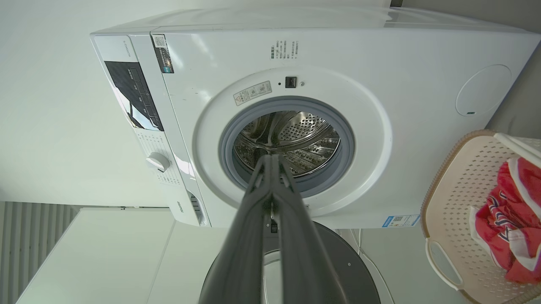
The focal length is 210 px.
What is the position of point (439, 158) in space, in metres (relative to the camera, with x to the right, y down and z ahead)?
(0.434, 0.020, 0.518)

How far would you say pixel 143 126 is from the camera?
483mm

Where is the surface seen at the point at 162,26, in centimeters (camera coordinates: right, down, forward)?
(-19.1, -22.2, 37.0)

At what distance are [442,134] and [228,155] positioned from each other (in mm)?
514

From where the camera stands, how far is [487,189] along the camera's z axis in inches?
17.99

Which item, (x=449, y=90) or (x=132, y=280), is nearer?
(x=449, y=90)

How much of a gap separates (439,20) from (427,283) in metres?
0.805

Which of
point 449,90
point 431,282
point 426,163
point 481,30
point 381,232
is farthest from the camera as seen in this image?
point 381,232

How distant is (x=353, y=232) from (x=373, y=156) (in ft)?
3.371

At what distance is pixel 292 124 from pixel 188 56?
0.558 metres

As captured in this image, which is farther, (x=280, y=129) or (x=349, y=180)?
(x=280, y=129)

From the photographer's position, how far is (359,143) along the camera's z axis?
1.678ft

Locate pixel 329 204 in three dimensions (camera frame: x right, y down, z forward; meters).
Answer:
(0.192, 0.173, 0.664)

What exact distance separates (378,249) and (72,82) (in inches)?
63.20

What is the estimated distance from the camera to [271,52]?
366 millimetres

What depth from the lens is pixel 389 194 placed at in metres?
0.604

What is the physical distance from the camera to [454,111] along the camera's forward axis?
436 millimetres

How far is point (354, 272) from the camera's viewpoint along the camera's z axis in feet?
1.839

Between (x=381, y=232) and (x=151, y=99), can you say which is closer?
(x=151, y=99)

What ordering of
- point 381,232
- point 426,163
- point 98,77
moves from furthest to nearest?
point 381,232 → point 98,77 → point 426,163

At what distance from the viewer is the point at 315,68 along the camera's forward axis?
0.390 metres

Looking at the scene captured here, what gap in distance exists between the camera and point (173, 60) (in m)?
0.379

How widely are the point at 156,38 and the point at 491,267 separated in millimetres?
805
